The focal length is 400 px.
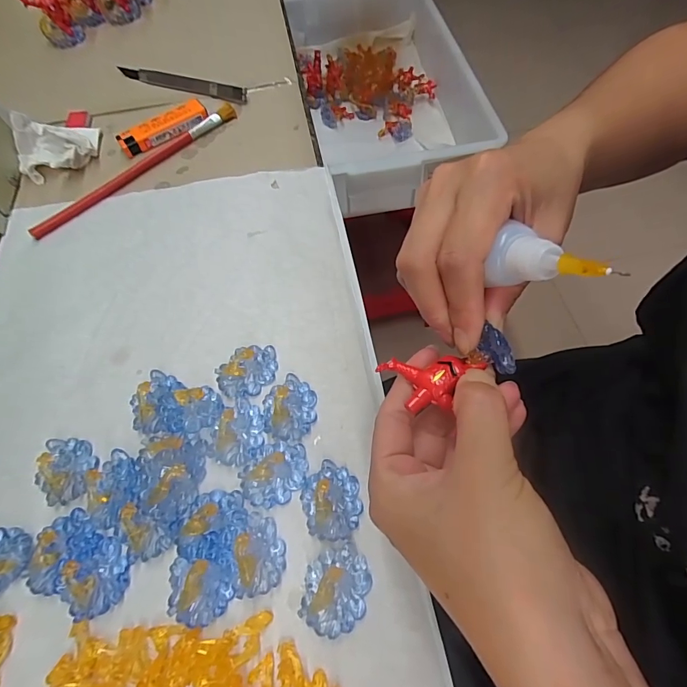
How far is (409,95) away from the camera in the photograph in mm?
701

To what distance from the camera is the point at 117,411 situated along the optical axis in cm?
24.1

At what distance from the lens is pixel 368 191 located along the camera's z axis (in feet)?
1.803

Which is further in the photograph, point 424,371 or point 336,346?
point 336,346

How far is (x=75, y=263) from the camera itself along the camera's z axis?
0.955ft

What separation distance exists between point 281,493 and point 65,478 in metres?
0.120

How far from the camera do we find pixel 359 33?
794 mm

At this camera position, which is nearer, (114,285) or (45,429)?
(45,429)

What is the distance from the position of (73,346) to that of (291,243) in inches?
6.34

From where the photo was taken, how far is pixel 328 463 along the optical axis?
0.218 metres

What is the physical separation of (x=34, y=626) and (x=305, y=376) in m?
0.180

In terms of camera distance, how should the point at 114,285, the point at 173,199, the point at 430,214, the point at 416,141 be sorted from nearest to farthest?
the point at 430,214 → the point at 114,285 → the point at 173,199 → the point at 416,141

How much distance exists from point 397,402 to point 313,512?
0.075 metres

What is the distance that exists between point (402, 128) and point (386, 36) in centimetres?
27.0

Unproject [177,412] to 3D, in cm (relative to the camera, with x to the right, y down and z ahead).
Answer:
(-9.5, 4.0, 22.9)

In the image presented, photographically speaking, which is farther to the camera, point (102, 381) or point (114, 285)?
point (114, 285)

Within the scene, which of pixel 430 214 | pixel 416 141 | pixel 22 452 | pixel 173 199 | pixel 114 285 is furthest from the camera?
pixel 416 141

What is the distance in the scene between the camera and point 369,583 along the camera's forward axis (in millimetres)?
193

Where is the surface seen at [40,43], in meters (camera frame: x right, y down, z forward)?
(-0.334, -0.331, 0.443)

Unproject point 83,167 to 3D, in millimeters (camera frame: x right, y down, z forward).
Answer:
(-227, -154, 350)

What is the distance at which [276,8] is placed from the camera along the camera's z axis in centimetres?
45.9

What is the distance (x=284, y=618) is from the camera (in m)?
0.190

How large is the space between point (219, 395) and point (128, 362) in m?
0.068
